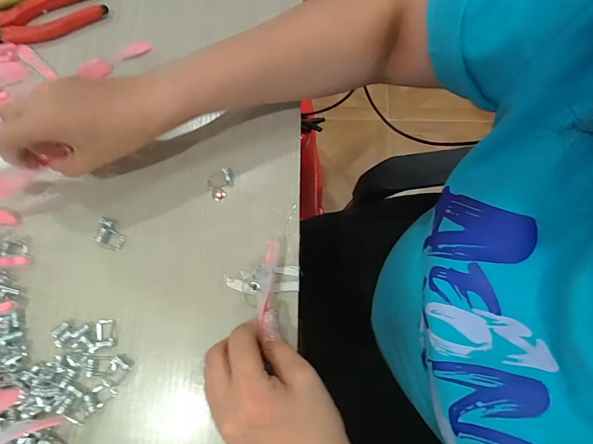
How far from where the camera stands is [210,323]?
290 mm

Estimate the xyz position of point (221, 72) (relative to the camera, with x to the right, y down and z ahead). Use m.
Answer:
(-0.061, -0.119, 0.269)

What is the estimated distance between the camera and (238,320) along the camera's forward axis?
290 millimetres

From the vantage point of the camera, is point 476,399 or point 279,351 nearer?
point 476,399

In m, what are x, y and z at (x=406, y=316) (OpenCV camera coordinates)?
(0.113, 0.099, 0.372)

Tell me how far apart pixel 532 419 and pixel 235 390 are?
0.17 m

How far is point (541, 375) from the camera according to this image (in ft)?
0.67

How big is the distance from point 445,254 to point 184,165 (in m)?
0.23

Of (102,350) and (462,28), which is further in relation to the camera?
(102,350)

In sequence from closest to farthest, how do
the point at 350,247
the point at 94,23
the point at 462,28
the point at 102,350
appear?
the point at 462,28 → the point at 102,350 → the point at 94,23 → the point at 350,247

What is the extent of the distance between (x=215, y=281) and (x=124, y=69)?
0.25 metres

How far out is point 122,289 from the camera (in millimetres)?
293

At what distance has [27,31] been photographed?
0.34 metres

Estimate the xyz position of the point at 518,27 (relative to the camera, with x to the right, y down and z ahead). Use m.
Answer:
(0.125, -0.111, 0.204)

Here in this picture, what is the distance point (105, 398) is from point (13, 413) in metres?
0.07

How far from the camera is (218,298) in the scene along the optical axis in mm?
295

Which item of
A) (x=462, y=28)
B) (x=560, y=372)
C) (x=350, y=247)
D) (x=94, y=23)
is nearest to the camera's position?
(x=560, y=372)

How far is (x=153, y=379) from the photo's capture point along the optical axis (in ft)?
0.90

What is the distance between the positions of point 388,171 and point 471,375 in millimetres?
281

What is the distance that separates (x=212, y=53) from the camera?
267mm

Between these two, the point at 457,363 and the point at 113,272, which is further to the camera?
the point at 113,272

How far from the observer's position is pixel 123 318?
0.28m

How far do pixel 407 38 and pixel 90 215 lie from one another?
31.0 cm
